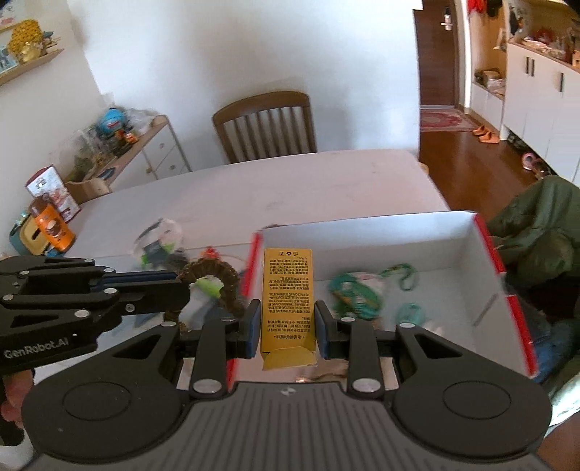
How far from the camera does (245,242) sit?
19.04 inches

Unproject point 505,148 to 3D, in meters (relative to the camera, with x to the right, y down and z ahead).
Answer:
(1.930, -0.823, 1.720)

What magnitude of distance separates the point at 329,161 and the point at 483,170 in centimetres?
175.3

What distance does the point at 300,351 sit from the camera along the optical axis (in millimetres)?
125

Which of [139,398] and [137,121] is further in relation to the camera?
[137,121]

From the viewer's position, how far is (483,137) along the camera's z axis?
183.6cm

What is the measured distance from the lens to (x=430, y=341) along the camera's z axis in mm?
74

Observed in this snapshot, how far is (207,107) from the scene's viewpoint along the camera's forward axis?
120.7 cm

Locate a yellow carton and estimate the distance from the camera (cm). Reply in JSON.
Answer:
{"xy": [288, 301], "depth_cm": 14.1}

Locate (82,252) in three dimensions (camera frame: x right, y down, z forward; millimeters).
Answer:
(-581, 31, 608)

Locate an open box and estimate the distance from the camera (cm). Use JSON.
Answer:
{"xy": [363, 232], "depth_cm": 31.7}

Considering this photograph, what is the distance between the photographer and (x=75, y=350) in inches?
3.45

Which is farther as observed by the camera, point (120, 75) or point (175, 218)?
point (120, 75)

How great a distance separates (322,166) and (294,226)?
0.33 m

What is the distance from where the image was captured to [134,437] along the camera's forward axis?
3.5cm

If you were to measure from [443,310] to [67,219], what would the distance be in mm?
1138

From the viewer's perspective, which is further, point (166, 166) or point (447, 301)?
point (166, 166)

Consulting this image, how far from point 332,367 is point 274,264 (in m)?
0.18

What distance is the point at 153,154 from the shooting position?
1125mm
